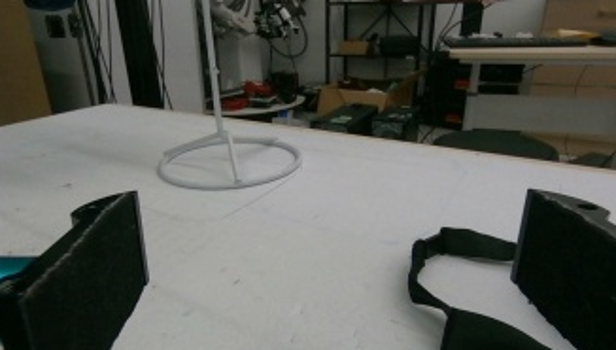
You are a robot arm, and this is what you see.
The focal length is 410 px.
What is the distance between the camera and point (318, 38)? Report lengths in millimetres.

Roughly 3459 millimetres.

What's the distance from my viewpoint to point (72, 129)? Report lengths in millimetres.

Roughly 541 millimetres.

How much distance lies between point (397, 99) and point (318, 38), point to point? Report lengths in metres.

Roughly 1.169 metres.

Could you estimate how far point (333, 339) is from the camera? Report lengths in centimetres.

Roughly 18.0 centimetres.

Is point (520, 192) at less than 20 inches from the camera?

Yes.

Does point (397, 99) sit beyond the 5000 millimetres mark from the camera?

No.

